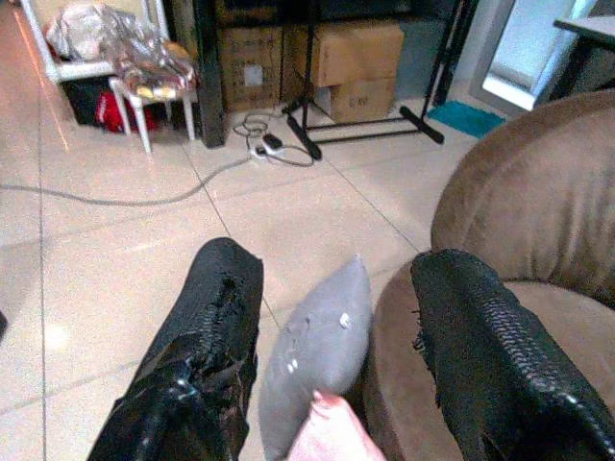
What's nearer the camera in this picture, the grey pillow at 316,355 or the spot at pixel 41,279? grey pillow at 316,355
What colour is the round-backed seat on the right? Brown
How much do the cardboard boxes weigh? I can't tell from the photo how much the cardboard boxes weigh.
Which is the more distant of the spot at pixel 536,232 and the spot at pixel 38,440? spot at pixel 38,440
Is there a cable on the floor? Yes, a cable runs across the tiled floor.
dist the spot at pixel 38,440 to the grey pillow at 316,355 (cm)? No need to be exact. 67
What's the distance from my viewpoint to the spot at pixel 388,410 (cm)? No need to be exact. 55
